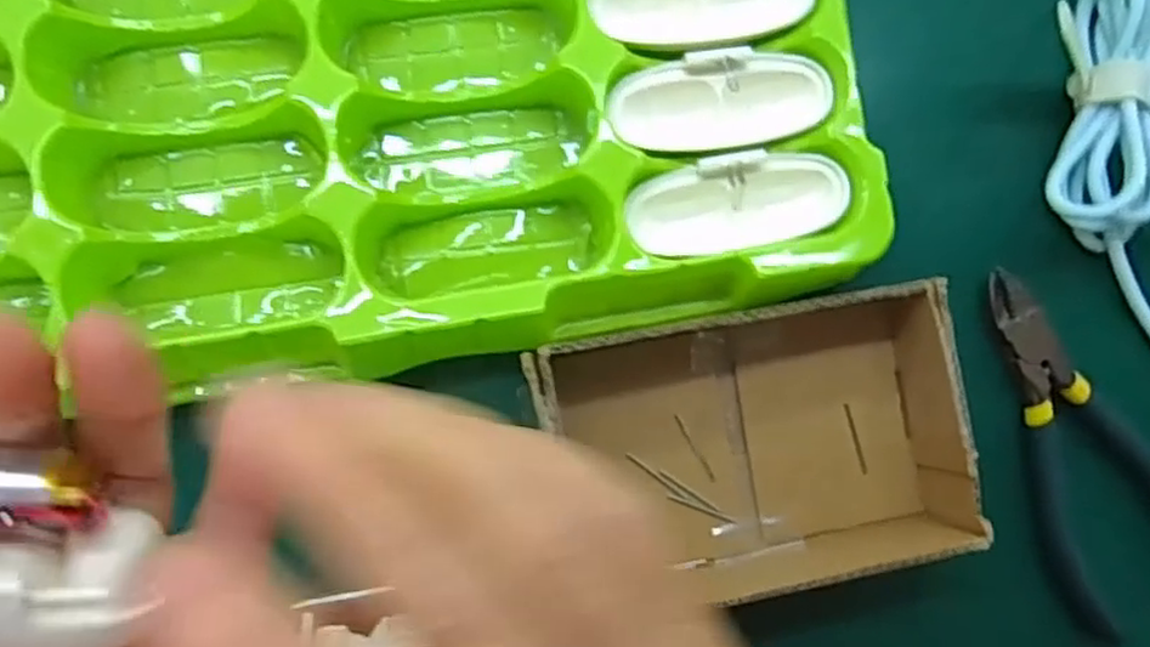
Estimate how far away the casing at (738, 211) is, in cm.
24.8
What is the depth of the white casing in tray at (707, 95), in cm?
24.7
